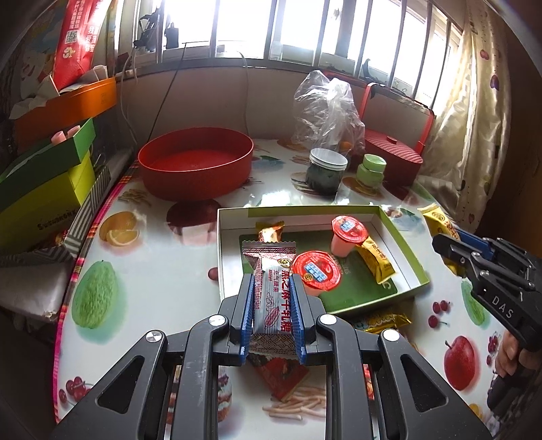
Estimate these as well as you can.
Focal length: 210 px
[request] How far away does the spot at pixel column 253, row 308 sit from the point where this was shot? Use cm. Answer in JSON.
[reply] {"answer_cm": 10.1}
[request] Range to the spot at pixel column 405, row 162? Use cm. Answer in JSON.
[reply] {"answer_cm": 40.8}
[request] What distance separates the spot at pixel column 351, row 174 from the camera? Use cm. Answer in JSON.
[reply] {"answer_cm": 44.0}
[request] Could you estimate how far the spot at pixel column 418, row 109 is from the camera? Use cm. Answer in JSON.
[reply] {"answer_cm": 54.8}
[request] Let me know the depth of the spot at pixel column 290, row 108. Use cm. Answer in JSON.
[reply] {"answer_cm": 49.7}
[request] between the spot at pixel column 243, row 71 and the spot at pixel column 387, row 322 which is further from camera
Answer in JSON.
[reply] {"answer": "spot at pixel column 243, row 71"}
